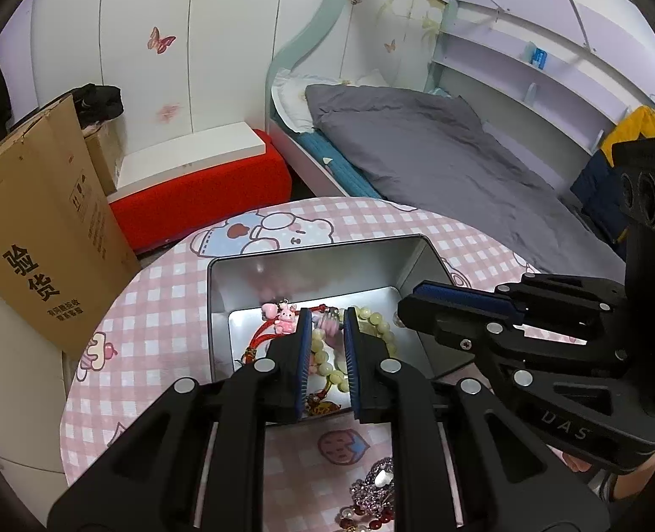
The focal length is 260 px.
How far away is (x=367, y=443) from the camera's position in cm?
14.4

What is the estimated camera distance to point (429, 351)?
7.20 inches

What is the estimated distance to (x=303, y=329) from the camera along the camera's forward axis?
0.339 ft

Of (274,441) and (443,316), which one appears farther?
(274,441)

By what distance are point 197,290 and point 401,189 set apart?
2.133 feet

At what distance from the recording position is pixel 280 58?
36.16 inches

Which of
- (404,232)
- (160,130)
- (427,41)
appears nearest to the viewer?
(404,232)

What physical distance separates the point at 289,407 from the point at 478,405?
5.5 cm

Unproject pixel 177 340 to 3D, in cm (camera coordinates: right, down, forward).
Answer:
(-11.2, 5.8, 16.8)

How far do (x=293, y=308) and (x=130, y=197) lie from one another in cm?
94.4

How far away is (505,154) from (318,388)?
135.6 cm

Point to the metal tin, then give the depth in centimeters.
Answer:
[317,260], 16.4 centimeters

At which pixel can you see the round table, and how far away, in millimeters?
(156, 294), 188 millimeters

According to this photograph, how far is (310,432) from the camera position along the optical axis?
146 mm

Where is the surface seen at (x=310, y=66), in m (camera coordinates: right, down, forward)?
(-0.085, -0.982, 1.028)

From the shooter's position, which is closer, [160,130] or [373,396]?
[373,396]

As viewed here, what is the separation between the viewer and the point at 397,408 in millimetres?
63

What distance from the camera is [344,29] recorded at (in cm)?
91.7

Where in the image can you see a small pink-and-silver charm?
(331, 321)

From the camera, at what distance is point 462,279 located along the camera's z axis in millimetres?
242
